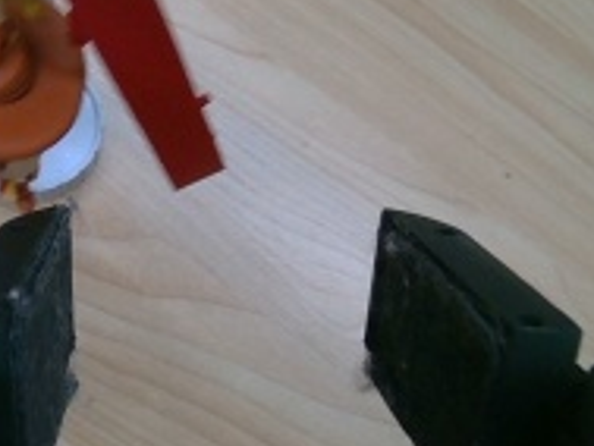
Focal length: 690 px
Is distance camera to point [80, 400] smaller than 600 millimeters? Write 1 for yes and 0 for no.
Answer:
1
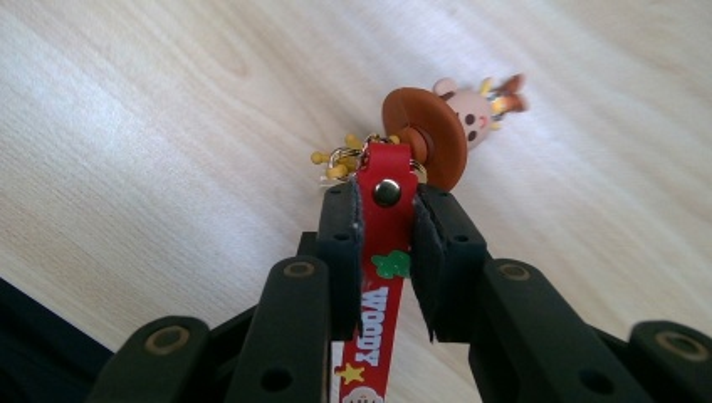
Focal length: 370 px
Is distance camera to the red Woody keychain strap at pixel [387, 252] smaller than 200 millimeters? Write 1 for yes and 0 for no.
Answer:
1
